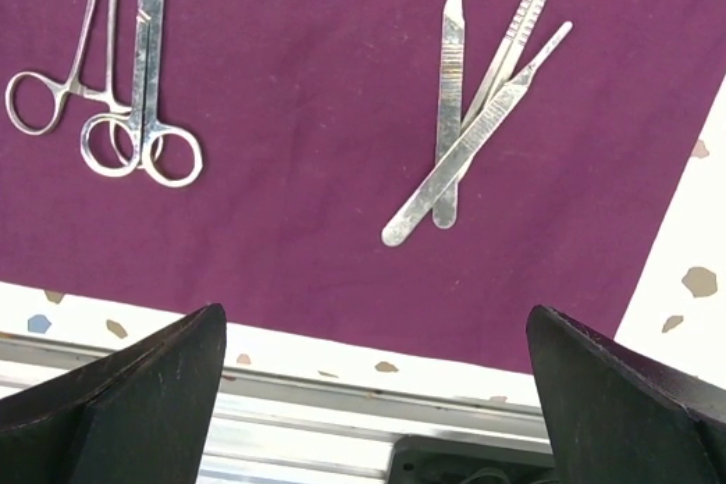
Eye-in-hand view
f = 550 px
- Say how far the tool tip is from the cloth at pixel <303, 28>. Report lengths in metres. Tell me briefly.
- My estimate: 0.142 metres.
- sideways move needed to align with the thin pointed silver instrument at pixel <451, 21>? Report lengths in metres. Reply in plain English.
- Roughly 0.031 metres right for the thin pointed silver instrument at pixel <451, 21>.
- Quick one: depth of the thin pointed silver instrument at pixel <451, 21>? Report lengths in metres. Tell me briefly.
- 0.228 metres from the camera.
